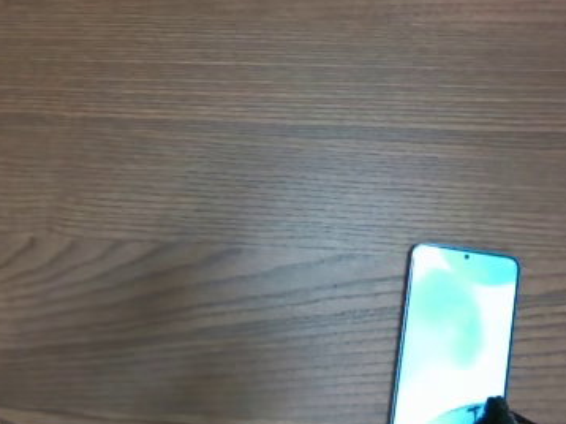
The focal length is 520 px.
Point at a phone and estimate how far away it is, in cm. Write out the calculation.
Position in the image: (462, 280)
Opposite edges: (399, 357), (508, 371)
Apparent size = sqrt((508 - 399)^2 + (371 - 357)^2) = 110 px
True size: about 7.6 cm
Depth = focal length * true size / apparent size = 520 * 7.6 / 110 = 35.9 cm
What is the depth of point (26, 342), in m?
0.363
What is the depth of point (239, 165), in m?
0.372
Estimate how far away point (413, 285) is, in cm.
35.6
